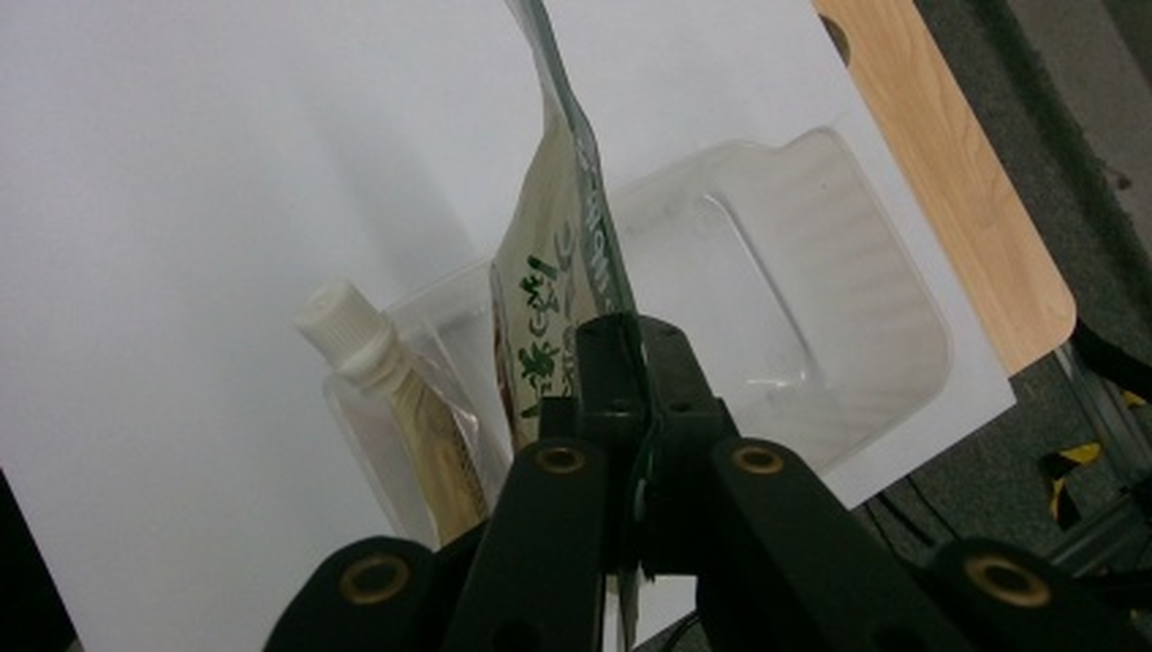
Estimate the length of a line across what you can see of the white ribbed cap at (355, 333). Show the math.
Actual span: about 1.6 cm
Opposite edges: (329, 360), (377, 312)
Apparent span = sqrt((377 - 329)^2 + (360 - 312)^2) = 68 px
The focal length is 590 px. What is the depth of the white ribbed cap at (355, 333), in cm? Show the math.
Distance from the camera = focal length * actual span / apparent span = 590 * 1.6 / 68 = 13.9 cm
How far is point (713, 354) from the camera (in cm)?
32.7
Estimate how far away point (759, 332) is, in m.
0.33
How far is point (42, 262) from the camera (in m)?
0.28
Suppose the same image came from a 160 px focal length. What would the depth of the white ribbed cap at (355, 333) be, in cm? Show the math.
Distance from the camera = focal length * actual span / apparent span = 160 * 1.6 / 68 = 3.8 cm
